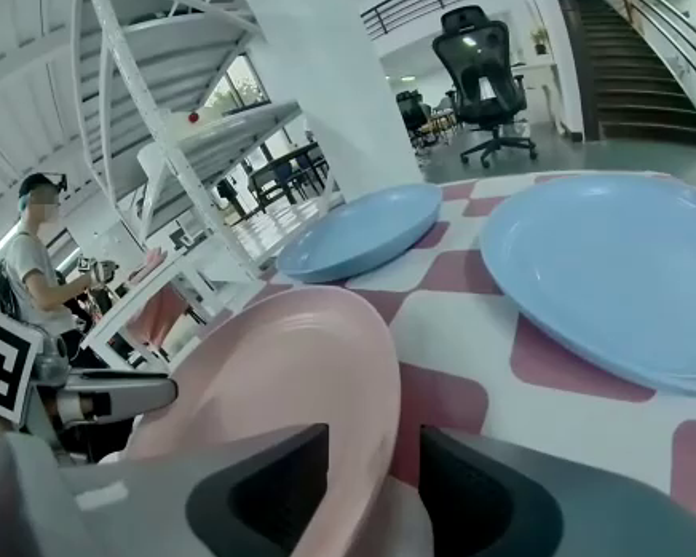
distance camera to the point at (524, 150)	66 inches
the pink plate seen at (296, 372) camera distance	7 inches
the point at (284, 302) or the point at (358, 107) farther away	the point at (358, 107)
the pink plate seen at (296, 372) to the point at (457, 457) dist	6 inches
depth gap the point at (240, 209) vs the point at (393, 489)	223 inches
